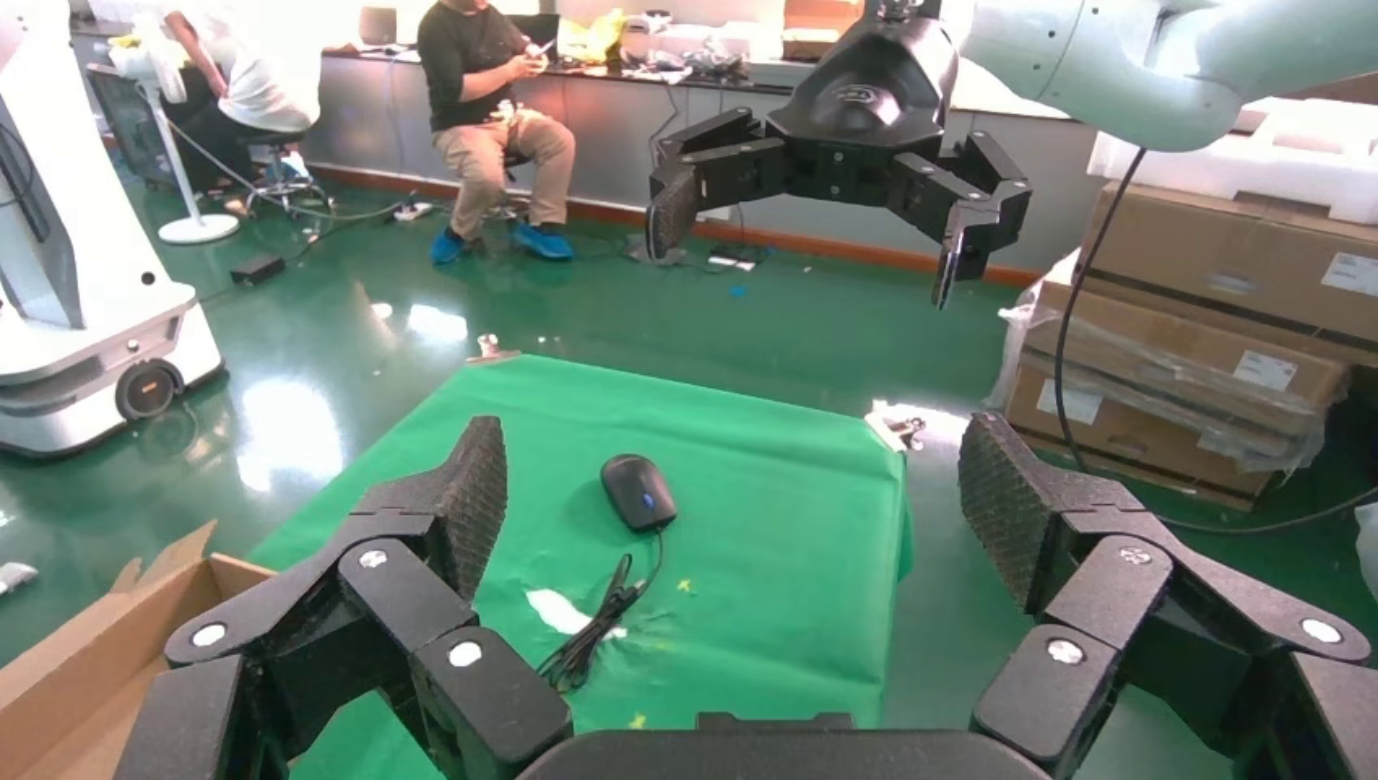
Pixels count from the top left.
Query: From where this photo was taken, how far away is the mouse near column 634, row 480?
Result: Depth: 0.741 metres.
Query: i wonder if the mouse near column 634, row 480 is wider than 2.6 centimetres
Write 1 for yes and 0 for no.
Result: 1
